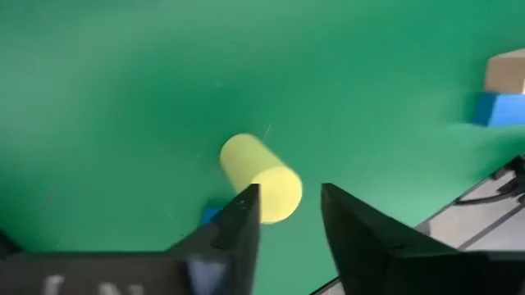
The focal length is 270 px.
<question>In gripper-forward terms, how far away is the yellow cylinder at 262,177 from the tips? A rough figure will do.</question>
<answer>1 centimeter</answer>
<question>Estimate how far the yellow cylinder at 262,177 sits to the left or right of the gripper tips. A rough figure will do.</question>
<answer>left 1 centimeter</answer>
